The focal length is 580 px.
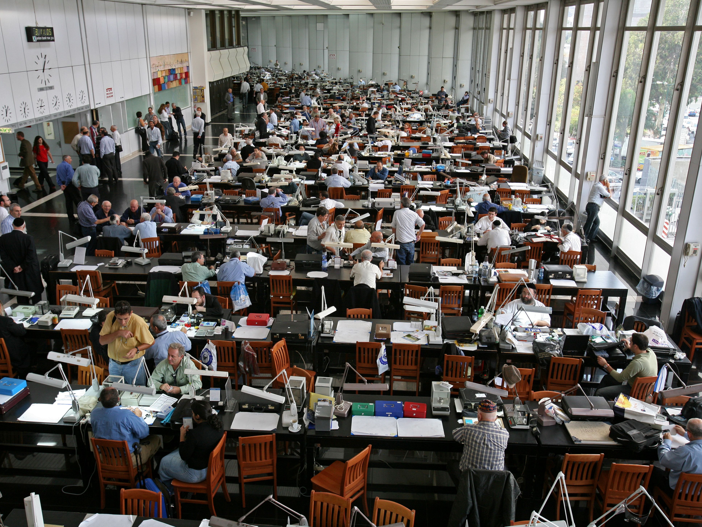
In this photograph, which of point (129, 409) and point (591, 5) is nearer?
point (129, 409)

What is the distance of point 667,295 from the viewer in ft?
29.6

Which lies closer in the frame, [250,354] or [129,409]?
[129,409]

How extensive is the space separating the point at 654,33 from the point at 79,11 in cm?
1472

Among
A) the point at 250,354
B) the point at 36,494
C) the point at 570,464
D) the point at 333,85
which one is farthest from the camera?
the point at 333,85

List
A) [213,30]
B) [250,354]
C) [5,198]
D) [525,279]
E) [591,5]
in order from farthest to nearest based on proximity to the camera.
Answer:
[213,30], [591,5], [5,198], [525,279], [250,354]

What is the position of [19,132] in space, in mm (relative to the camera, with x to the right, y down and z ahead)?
(-8510, -3361, 14752)

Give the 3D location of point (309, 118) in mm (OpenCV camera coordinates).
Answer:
(-1509, -5289, 21289)

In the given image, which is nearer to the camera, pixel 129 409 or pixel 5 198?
pixel 129 409

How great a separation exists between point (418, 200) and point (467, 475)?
365 inches

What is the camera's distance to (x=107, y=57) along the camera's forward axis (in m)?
18.1

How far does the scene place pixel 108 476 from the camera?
16.9ft

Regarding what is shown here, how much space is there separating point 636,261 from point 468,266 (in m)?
4.16

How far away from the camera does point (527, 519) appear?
5.40 meters

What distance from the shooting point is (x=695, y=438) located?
4945mm

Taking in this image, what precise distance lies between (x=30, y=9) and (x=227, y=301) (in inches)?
429

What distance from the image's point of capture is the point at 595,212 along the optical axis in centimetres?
1195

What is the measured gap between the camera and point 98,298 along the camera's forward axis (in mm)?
7426

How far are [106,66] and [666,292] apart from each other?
659 inches

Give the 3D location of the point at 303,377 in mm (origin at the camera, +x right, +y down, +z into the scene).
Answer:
(-464, 1124, 5715)

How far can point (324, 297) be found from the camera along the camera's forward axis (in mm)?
7983

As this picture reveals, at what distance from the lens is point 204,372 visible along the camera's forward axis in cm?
511

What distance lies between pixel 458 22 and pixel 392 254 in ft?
87.7
